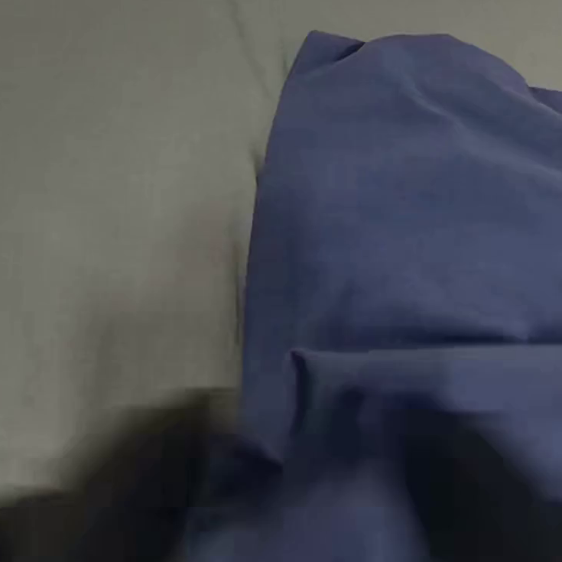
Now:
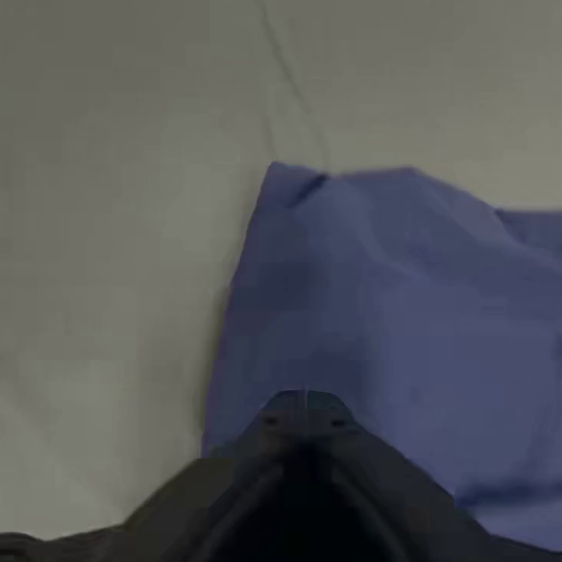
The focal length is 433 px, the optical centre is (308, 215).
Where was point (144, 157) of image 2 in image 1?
[67, 243]
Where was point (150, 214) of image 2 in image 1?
[80, 348]
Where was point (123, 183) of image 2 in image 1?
[39, 291]
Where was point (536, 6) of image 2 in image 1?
out of view
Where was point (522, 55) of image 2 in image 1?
out of view
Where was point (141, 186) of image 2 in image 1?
[65, 297]
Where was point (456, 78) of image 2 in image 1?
hidden
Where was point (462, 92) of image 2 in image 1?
hidden
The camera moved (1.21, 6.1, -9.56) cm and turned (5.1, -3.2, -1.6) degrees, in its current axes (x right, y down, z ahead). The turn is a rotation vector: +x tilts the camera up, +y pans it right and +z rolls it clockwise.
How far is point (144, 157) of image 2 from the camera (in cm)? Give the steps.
Match in image 1: (67, 243)
Lens distortion: too large to triangulate
Depth by eye ≈ 26.4 cm
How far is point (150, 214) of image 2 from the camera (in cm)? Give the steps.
Match in image 1: (80, 348)
Lens distortion: too large to triangulate
Depth by eye ≈ 23.9 cm
